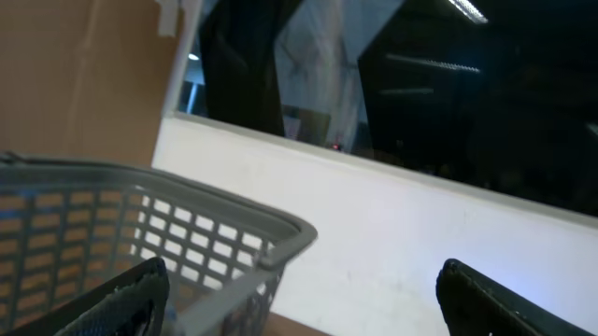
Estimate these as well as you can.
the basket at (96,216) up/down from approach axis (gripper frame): 15 cm down
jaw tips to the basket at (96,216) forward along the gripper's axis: 24 cm
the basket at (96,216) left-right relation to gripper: left
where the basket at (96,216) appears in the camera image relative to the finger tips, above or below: above
